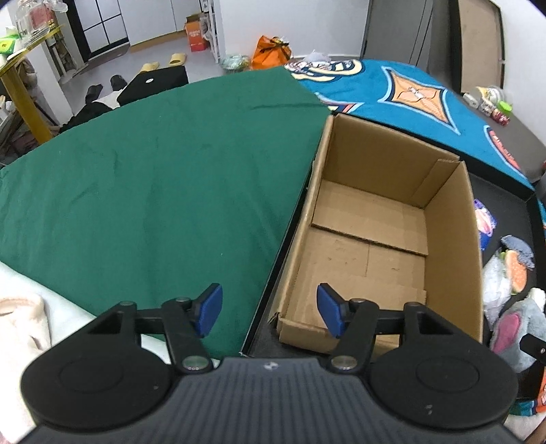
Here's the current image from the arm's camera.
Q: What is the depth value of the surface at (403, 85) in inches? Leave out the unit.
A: 17.8
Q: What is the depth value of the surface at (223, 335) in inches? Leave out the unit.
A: 9.1
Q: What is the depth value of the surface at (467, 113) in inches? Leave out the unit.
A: 16.1
